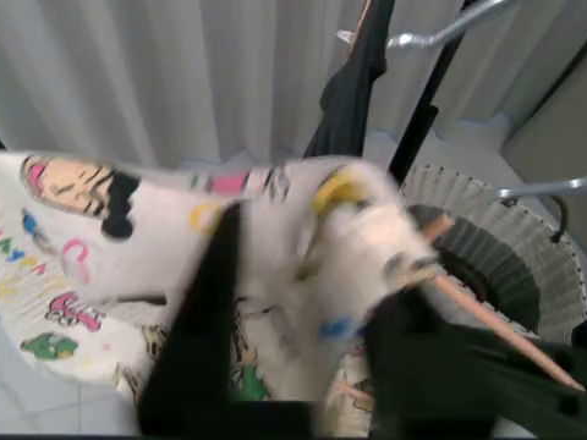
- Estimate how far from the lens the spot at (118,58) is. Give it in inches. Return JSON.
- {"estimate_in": 43.2}
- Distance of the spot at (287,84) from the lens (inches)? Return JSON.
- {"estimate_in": 54.0}
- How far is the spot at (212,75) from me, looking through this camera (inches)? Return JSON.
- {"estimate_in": 49.8}
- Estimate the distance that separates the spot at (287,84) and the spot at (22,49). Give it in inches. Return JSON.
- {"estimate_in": 31.7}
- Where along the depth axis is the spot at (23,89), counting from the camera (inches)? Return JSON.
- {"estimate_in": 44.5}
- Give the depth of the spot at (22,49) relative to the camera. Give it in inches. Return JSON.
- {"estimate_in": 40.8}
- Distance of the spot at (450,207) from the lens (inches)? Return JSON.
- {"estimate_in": 45.2}
